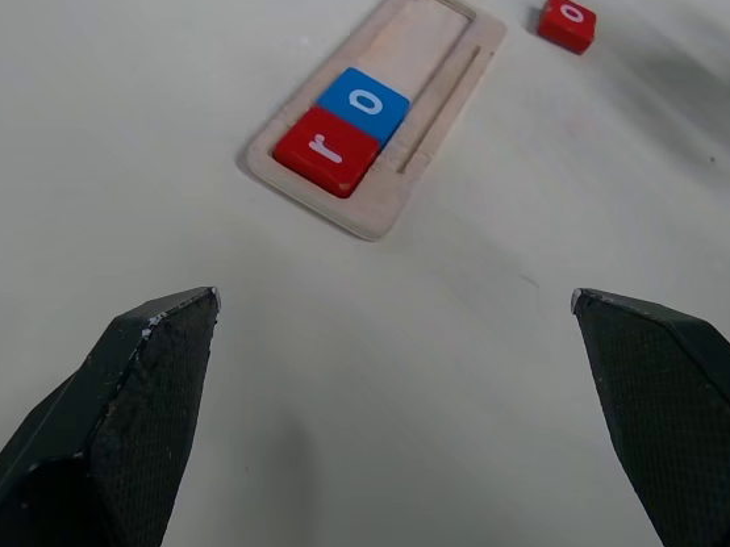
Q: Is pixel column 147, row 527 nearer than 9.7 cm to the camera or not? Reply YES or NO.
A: YES.
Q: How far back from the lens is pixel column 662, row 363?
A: About 7.6 cm.
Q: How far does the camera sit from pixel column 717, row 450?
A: About 6.5 cm.
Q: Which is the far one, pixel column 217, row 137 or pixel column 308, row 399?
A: Pixel column 217, row 137.
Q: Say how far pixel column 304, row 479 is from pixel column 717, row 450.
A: About 9.7 cm.
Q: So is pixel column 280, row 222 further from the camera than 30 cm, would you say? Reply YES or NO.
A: NO.
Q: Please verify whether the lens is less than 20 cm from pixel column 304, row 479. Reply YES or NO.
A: YES.
